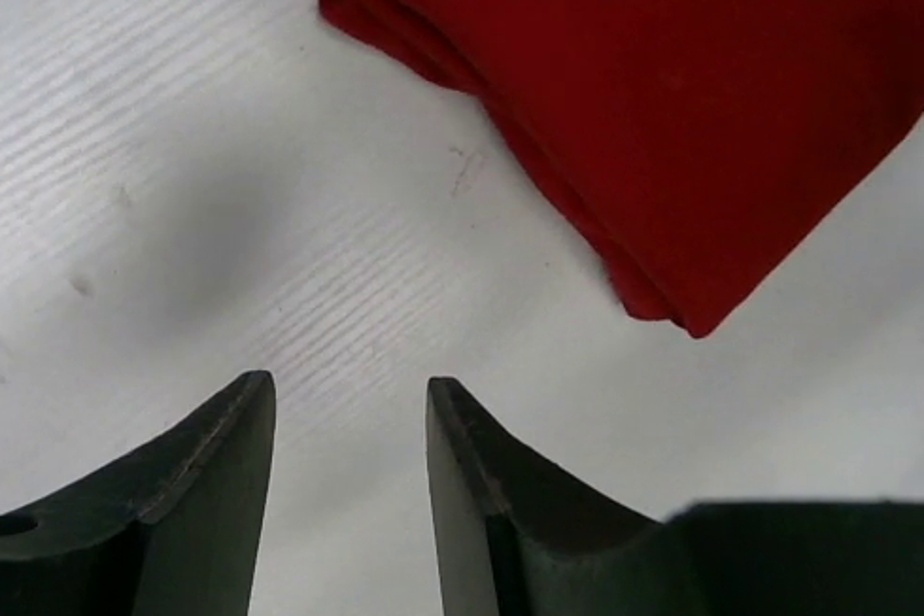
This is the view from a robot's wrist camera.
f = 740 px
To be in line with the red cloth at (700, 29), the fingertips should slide 10.7 cm right.
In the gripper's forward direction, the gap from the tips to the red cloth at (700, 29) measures 13.2 cm.
